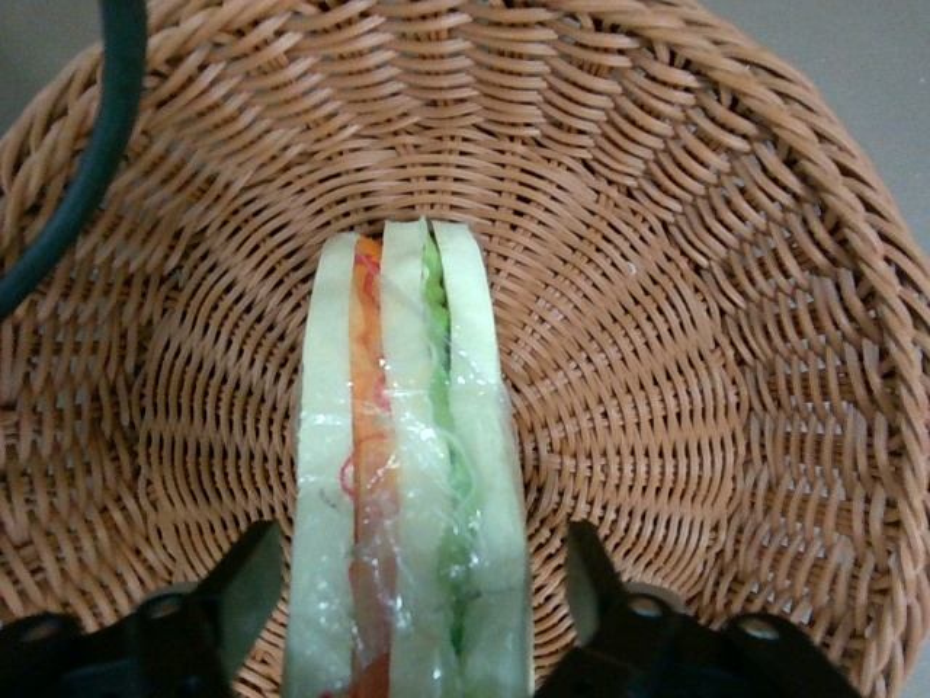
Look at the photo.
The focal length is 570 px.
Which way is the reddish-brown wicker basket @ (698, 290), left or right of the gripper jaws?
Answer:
Right
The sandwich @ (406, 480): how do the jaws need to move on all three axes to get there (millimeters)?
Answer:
Left by 1 mm; up by 33 mm; back by 39 mm
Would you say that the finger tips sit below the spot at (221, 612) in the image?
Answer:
No
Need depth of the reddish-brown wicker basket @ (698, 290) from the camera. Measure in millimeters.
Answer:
193 mm
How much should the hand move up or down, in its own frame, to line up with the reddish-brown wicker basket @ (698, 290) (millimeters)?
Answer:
Up by 69 mm
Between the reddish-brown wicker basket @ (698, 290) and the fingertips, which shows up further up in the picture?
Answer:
The reddish-brown wicker basket @ (698, 290)
